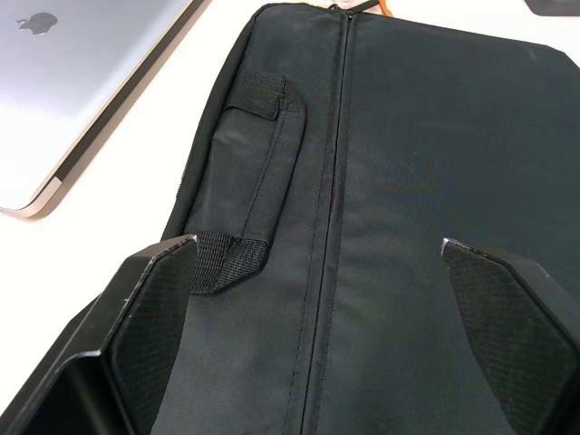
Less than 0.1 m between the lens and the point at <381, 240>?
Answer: no
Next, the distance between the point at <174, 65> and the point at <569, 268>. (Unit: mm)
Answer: Approximately 317 mm.
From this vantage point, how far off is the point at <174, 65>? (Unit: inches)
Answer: About 11.5 in.
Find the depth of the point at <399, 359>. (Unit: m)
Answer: Estimated at 0.174 m.
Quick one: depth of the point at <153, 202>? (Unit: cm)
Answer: Approximately 22.5 cm.
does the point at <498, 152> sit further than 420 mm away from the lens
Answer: no
